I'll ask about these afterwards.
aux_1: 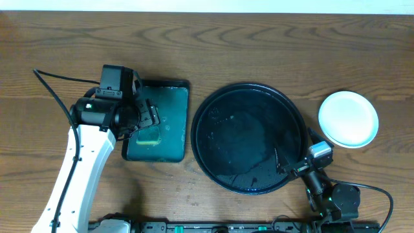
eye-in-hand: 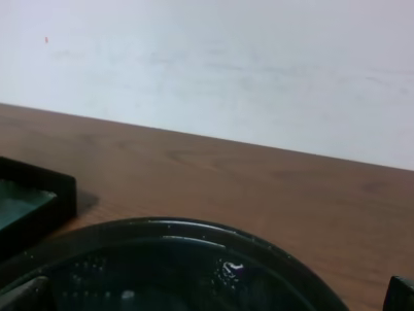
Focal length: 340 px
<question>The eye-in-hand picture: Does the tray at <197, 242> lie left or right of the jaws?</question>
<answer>Left</answer>
